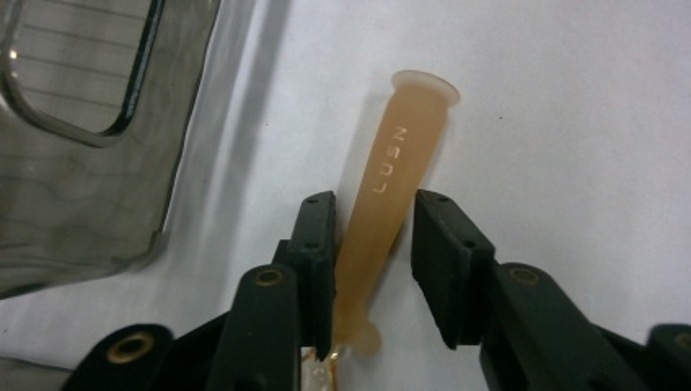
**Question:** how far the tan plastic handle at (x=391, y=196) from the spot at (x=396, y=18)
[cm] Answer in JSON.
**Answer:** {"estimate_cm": 6.5}

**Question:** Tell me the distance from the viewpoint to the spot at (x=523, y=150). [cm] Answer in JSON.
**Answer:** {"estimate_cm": 11.5}

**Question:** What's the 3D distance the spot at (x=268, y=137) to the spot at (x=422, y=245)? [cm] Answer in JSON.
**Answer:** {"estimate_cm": 6.1}

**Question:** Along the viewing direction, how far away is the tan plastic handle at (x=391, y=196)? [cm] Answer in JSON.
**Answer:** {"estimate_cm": 9.7}

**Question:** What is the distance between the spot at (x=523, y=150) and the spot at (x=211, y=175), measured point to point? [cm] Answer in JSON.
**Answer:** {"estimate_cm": 10.2}

